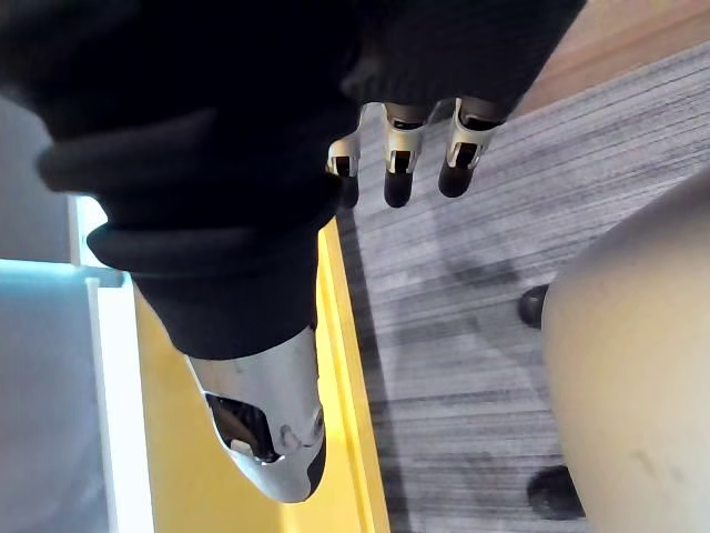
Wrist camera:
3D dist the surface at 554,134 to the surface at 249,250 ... 64.8 centimetres
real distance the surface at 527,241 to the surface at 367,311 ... 31.2 centimetres
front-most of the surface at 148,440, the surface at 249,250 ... The surface at 249,250
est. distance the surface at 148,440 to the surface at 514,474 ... 60.9 centimetres
